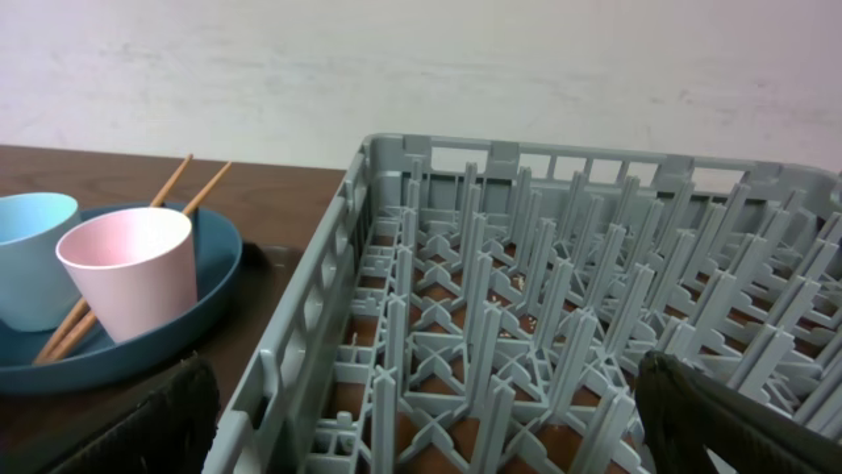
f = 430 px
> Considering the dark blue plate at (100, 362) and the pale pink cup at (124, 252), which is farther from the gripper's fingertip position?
The pale pink cup.
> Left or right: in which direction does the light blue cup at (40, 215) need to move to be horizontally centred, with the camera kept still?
Right.
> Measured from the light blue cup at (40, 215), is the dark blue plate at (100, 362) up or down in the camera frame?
Down.
